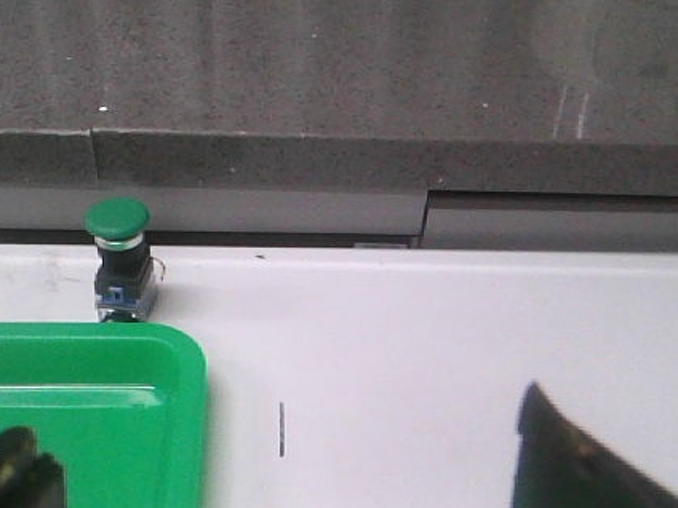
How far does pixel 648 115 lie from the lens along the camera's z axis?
55.6cm

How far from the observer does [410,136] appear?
515 millimetres

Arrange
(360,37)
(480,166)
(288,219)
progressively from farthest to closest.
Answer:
(360,37), (288,219), (480,166)

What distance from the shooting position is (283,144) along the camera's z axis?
507 millimetres

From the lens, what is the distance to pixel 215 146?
1.655 ft

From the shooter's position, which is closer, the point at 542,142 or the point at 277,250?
the point at 542,142

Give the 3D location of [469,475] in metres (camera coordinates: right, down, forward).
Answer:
(0.068, 0.116, 0.420)

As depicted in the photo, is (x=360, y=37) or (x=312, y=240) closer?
(x=312, y=240)

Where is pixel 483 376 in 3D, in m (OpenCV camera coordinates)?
(0.085, 0.073, 0.478)

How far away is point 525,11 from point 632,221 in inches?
8.94

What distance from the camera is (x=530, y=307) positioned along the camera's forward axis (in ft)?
1.746

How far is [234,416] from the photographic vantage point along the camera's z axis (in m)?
0.436

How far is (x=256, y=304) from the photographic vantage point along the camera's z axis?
0.514m

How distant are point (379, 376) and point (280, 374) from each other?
0.059 metres

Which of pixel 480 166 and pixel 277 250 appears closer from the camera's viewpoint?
pixel 480 166

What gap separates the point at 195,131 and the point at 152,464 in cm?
21.1

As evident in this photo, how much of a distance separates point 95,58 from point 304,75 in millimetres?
157

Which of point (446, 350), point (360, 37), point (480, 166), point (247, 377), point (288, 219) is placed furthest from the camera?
point (360, 37)

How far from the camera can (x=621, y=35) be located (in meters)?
0.670

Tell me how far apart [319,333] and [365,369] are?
0.041m

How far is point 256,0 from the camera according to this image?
68.9 cm

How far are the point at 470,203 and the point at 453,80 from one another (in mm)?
94

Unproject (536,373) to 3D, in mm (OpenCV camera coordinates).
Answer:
(117, 71, 483)
